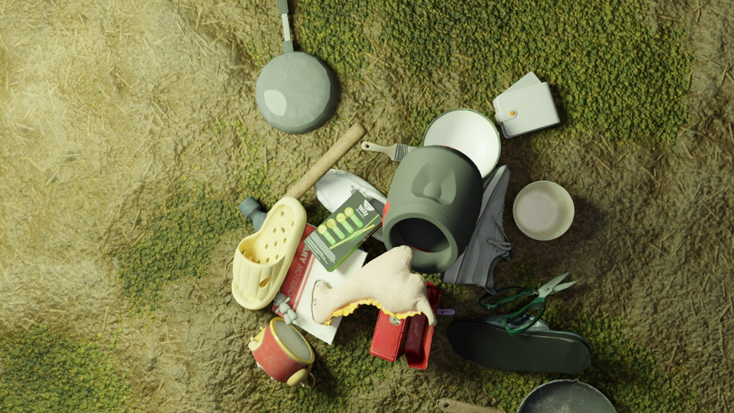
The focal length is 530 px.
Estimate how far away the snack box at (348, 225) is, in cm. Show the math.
Opposite edges: (322, 265), (383, 206)
Actual size across the view: about 16.5 cm
Apparent size = sqrt((383 - 322)^2 + (265 - 206)^2) = 85 px
Depth = focal length * actual size / apparent size = 530 * 16.5 / 85 = 102.9 cm
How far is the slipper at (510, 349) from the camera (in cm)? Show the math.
Opposite edges: (447, 334), (591, 355)
Actual size across the view: about 28.6 cm
Apparent size = sqrt((591 - 447)^2 + (355 - 334)^2) = 146 px
Depth = focal length * actual size / apparent size = 530 * 28.6 / 146 = 103.8 cm
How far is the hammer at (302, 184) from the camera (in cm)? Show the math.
Opposite edges: (247, 218), (364, 127)
Actual size across the view: about 29.7 cm
Apparent size = sqrt((364 - 247)^2 + (218 - 127)^2) = 148 px
Depth = focal length * actual size / apparent size = 530 * 29.7 / 148 = 106.4 cm
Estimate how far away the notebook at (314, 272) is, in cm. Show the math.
Opposite edges: (358, 248), (321, 340)
Actual size across the view: about 20.2 cm
Apparent size = sqrt((358 - 321)^2 + (340 - 248)^2) = 99 px
Depth = focal length * actual size / apparent size = 530 * 20.2 / 99 = 108.1 cm
